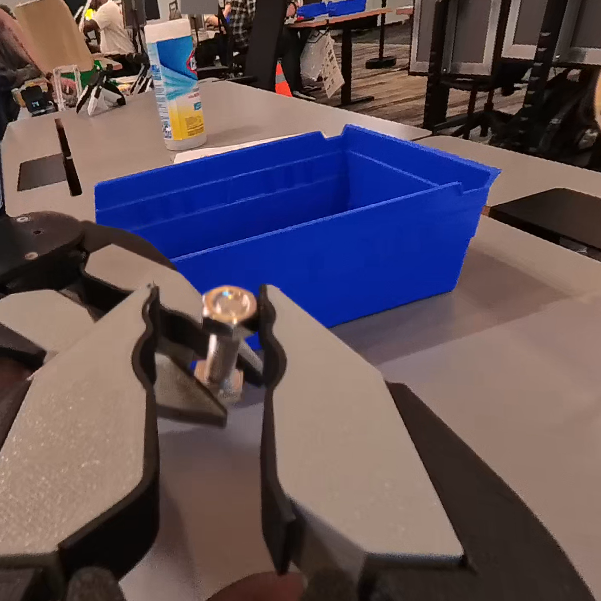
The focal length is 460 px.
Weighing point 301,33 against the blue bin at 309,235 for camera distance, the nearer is the blue bin at 309,235.
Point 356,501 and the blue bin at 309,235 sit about 10.3in from each other.
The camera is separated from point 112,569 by 2.5in.
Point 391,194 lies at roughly 18.9in from the camera.
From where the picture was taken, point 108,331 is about 4.0in away.
